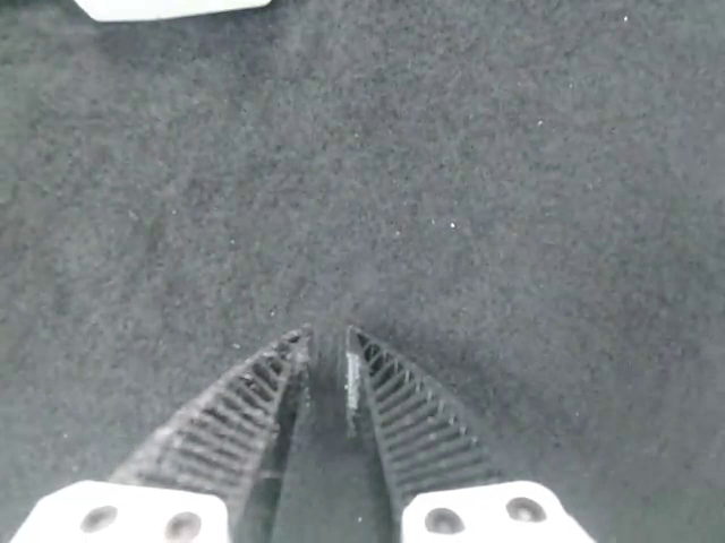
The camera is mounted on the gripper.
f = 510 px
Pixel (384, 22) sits 15.2 cm from the camera.
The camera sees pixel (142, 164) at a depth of 13.2 cm.
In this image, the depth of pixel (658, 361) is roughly 15.3 cm.
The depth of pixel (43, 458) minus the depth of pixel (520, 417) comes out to -2.1 cm.
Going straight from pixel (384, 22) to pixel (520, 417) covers 12.2 cm.
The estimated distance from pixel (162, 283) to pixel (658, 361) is 14.2 cm.
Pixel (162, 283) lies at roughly 13.0 cm from the camera.
